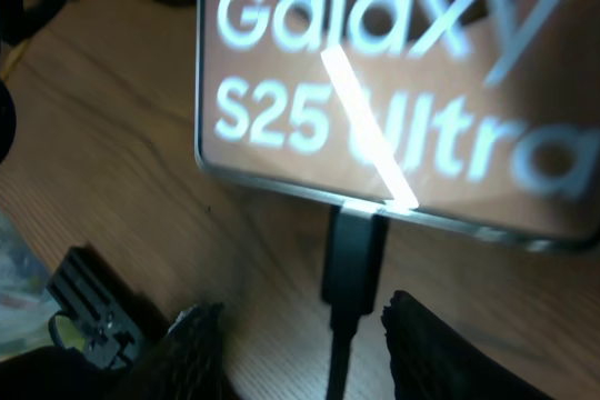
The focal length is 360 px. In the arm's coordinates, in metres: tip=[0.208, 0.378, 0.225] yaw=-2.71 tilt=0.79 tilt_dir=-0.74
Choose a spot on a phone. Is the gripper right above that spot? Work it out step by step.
Phone: at (442, 112)
Going straight down, the gripper lands at: (389, 312)
Offset right in the image: about 0.041 m
Offset up in the image: about 0.036 m
Image right, in the arm's axes = (cos(yaw), sin(yaw)) = (cos(-2.71), sin(-2.71)) = (-0.908, -0.418)
Image up, in the arm's axes = (-sin(yaw), cos(yaw)) = (0.418, -0.908)
Move = offset right * image right + offset up * image up = 0.041 * (-0.908, -0.418) + 0.036 * (0.418, -0.908) = (-0.022, -0.050) m
Target = tip + move = (0.208, 0.378) + (-0.022, -0.050) = (0.186, 0.328) m
Length of the move = sqrt((-0.022)^2 + (-0.050)^2) = 0.055 m
Lined up (within 0.02 m)? 0.055 >= 0.02, so no
